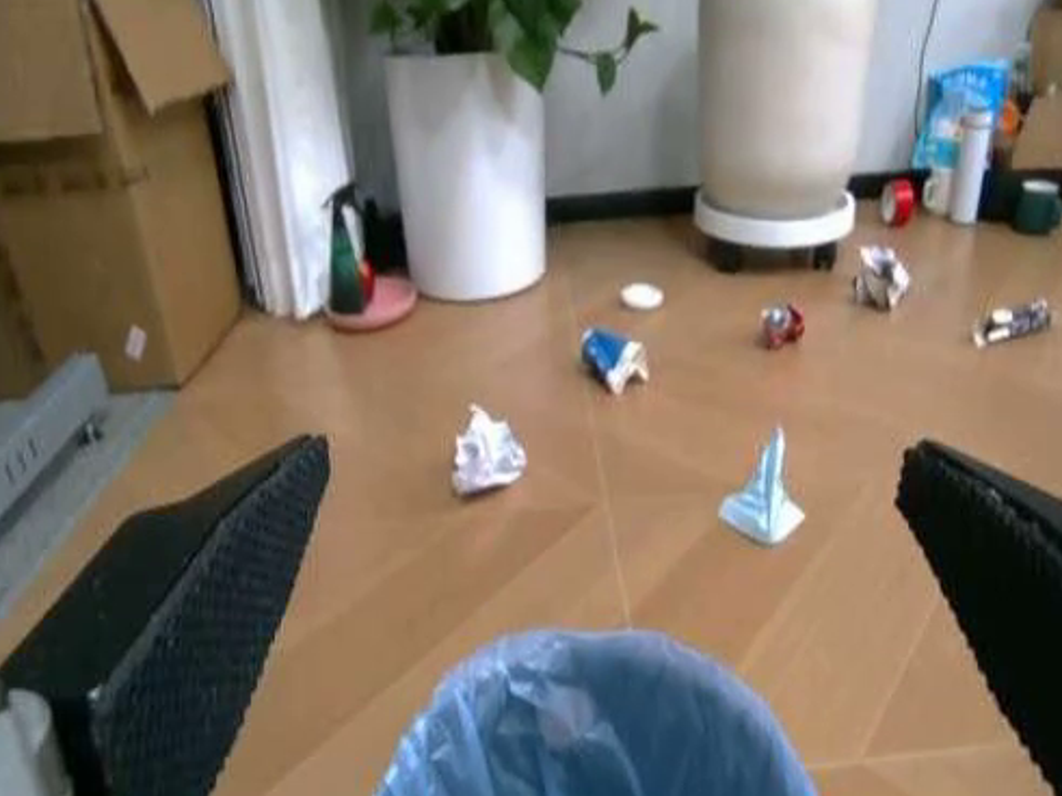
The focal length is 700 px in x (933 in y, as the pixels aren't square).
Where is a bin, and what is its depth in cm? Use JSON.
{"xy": [595, 794], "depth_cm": 46.3}
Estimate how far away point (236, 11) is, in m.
1.415
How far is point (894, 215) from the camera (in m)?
1.901
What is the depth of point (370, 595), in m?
0.889
